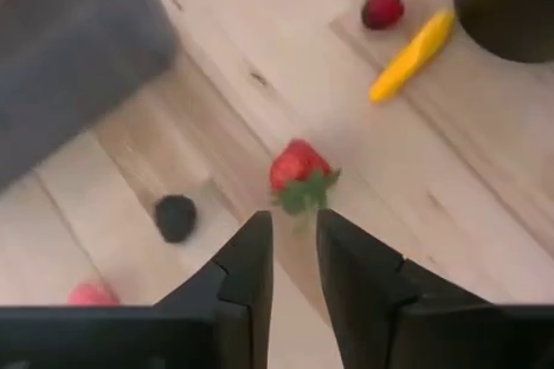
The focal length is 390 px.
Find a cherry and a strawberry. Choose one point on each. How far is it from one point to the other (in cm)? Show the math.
Cherry: at (382, 8), depth ~ 21.5 cm
Strawberry: at (300, 170), depth ~ 19.1 cm
Difference in the image plane ~ 10.3 cm
Depth difference = 21.5 - 19.1 = 2.4 cm
Straight-line distance = sqrt(difference in the image plane**2 + depth difference**2) = sqrt(10.3**2 + 2.4**2) = 10.6 cm
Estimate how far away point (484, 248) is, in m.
0.197
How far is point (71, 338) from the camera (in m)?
0.035
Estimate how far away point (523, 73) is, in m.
0.209
